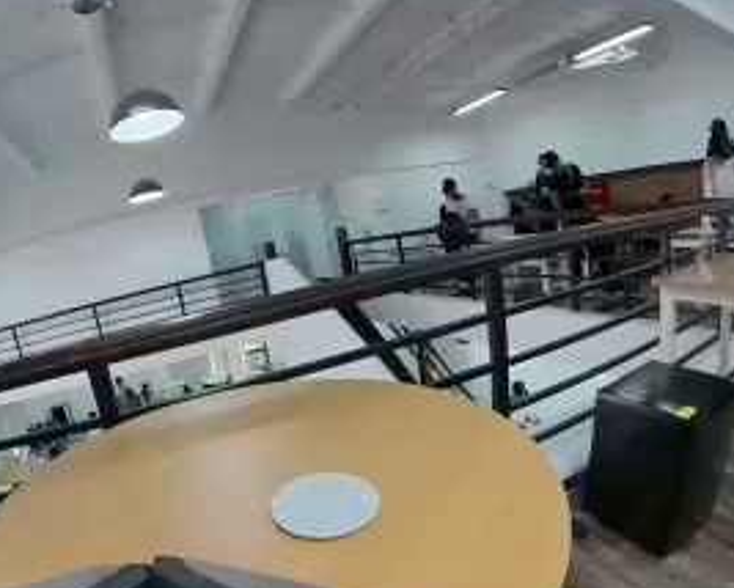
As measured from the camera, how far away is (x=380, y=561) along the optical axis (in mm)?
468

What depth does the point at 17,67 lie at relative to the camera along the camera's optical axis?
2881 millimetres

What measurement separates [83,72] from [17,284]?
3445 millimetres

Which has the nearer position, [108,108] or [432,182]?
[108,108]

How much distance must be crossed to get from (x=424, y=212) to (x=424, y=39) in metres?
3.086

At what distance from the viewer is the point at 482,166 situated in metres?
8.687

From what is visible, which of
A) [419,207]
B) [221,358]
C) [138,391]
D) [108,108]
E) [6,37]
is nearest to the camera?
[6,37]

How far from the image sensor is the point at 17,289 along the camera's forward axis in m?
4.748

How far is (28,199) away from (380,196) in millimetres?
5935

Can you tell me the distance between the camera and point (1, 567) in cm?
36.4

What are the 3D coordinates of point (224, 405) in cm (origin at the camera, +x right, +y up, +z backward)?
(-36.1, -29.5, -103.8)

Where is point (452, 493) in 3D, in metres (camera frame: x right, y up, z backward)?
(0.139, -0.279, -0.606)

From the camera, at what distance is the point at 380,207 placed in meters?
7.861

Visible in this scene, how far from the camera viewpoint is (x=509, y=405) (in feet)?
5.472

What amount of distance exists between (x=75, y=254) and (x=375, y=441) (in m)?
6.244

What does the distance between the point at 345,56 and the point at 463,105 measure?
3092 millimetres

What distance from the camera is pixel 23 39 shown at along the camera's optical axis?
2.598 metres

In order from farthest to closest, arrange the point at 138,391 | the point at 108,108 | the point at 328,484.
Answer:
the point at 138,391, the point at 108,108, the point at 328,484

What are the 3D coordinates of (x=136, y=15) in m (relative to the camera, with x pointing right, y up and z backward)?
(-1.928, 2.872, -3.350)

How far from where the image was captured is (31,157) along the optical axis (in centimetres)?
453.8

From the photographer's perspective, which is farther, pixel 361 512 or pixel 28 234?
pixel 28 234

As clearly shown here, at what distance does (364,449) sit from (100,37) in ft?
14.095

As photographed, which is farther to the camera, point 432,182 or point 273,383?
point 432,182
